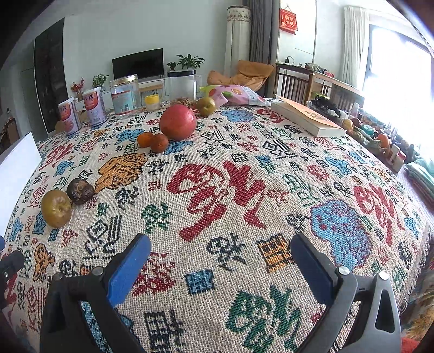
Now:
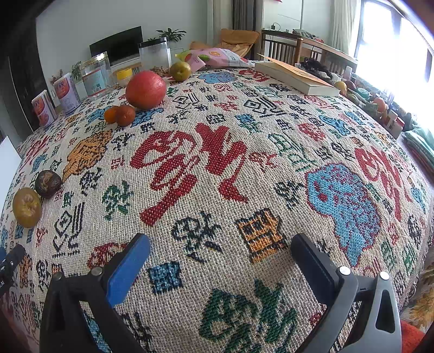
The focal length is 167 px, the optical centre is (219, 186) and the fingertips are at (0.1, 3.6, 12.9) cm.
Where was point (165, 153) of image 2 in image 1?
[198, 184]
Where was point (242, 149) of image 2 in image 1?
[261, 186]
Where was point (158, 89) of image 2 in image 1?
[191, 124]
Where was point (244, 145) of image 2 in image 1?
[263, 183]
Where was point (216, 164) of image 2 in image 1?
[241, 197]
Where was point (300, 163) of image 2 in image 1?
[306, 200]
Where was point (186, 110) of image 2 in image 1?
[214, 147]
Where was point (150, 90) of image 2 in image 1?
[184, 124]
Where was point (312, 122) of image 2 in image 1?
[319, 164]
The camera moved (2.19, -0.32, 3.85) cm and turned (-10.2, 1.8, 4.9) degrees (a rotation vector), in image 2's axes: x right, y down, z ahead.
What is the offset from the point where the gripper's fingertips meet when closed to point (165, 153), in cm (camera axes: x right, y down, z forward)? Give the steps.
Match in image 1: (198, 184)
Lens distortion: too large to triangulate
Depth ≈ 16.4 cm
Right of the camera ≈ -5.6 cm
Down from the camera ≈ -3.4 cm
Offset = (right, down, depth) - fingertips = (-5.6, -3.4, 16.4) - (0.1, 3.6, 12.9) = (-5.7, -7.0, 3.5) cm
Would the fingertips close on that exact spot? no
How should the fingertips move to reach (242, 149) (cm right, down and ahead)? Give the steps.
Match in image 1: (261, 186)
Lens distortion: small
Without the rotation = (261, 186) rotated by (10.2, -1.8, -4.9) degrees = (255, 153)
Parallax in x = 255 - 242 = 13 px
Pixels from centre = 255 - 219 = 36 px
Depth = (focal length × move right - pixels from centre × move ahead) / parallax = (167 × 2.19 - 36 × 3.85) / 13 = (365.73 - 138.6) / 13 = 227.13 / 13 = 17.5 cm
Right of the camera ≈ 2.5 cm
Down from the camera ≈ -4.0 cm
Offset = (right, down, depth) - fingertips = (2.5, -4.0, 17.5) - (0.1, 3.6, 12.9) = (2.4, -7.6, 4.6) cm
Would the fingertips close on that exact spot? no
